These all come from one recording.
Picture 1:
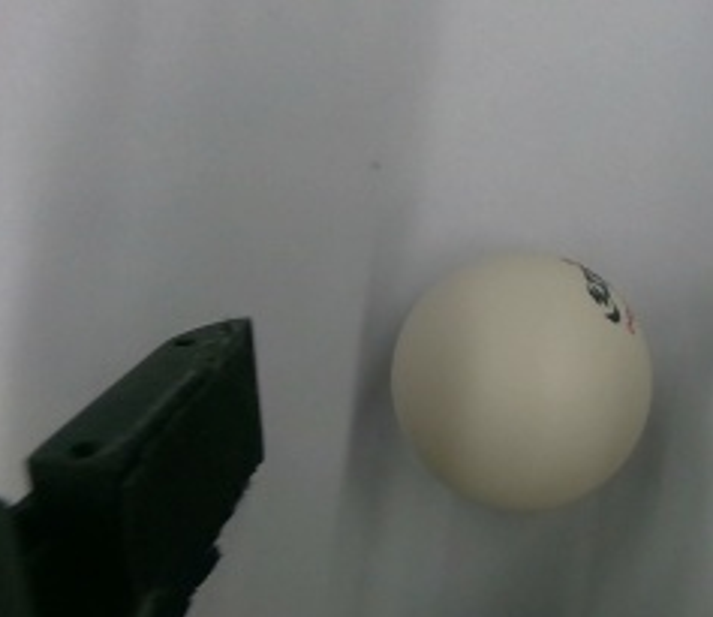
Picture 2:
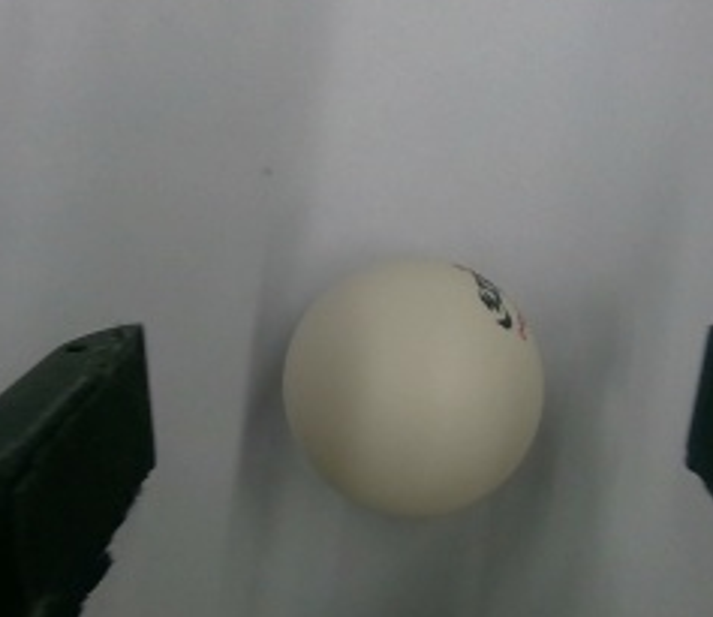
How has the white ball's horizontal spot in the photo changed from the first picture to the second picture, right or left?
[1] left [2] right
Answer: 1
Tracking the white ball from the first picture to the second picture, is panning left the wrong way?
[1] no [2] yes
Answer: 1
